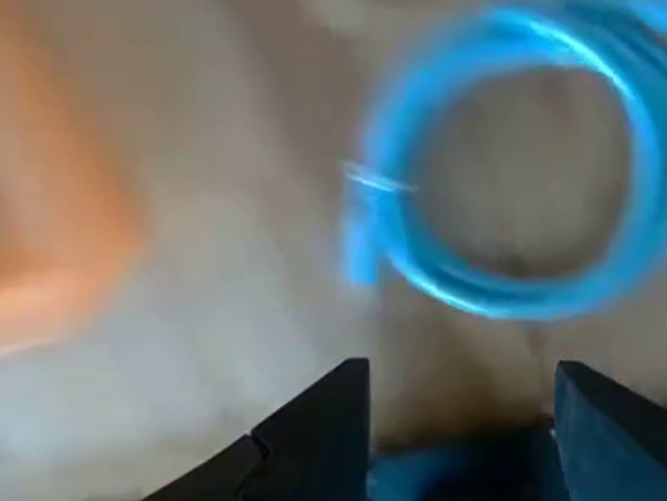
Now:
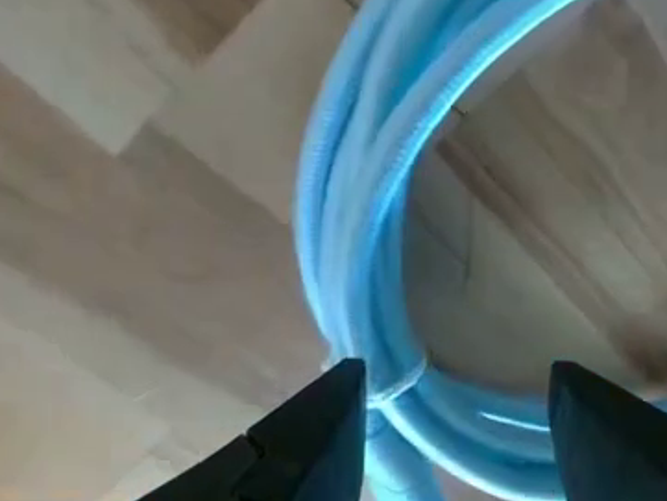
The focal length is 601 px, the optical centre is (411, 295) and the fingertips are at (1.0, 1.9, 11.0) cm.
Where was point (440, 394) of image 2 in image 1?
[415, 213]
